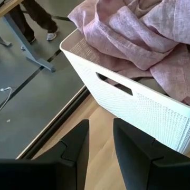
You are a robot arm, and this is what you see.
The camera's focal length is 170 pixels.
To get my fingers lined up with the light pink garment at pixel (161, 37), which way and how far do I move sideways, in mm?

Right 110 mm

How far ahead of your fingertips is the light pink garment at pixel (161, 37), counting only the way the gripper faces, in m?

About 0.182 m

